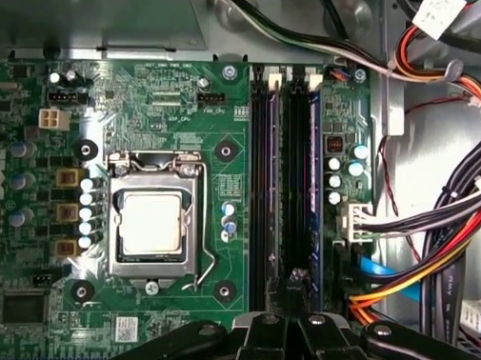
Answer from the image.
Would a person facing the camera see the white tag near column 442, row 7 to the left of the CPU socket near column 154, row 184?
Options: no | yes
yes

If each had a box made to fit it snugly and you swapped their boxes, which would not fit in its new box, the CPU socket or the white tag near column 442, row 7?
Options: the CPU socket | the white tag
the CPU socket

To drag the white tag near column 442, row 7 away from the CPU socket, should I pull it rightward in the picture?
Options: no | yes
yes

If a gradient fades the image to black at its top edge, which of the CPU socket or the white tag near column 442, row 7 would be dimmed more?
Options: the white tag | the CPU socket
the white tag

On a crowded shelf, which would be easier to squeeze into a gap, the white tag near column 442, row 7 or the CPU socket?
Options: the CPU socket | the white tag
the white tag

